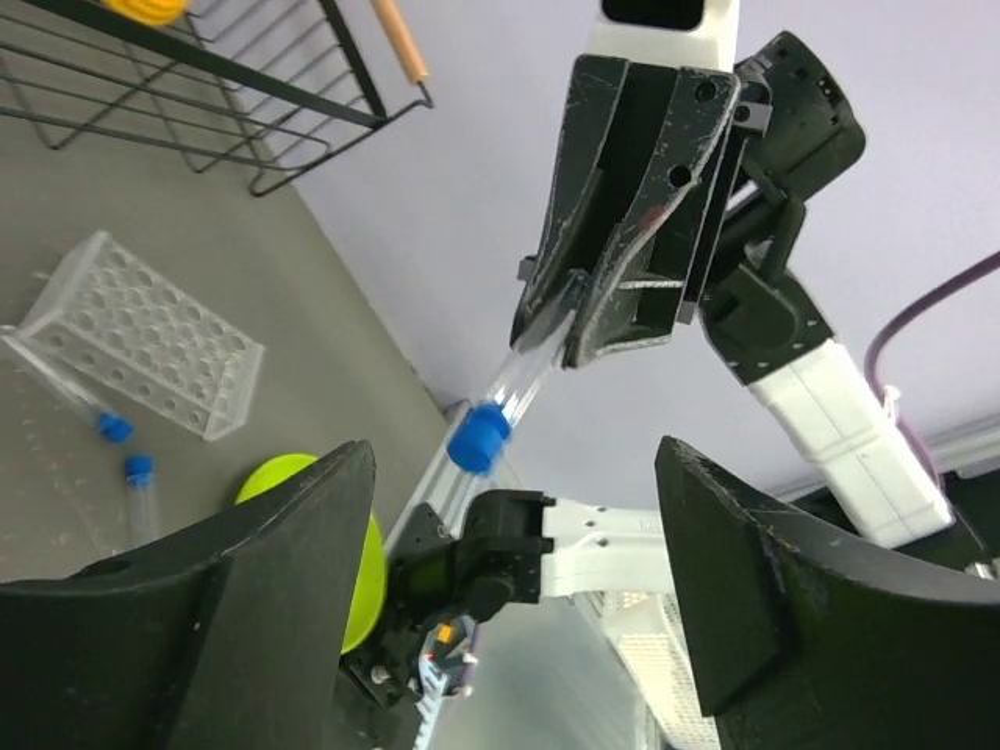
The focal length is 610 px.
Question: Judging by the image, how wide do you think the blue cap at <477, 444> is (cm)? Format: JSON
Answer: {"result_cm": 1.2}

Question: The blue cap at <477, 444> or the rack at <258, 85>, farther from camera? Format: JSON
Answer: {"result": "rack"}

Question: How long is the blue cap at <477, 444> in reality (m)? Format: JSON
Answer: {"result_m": 0.018}

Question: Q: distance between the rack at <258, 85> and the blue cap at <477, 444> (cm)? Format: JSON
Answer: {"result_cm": 35.5}

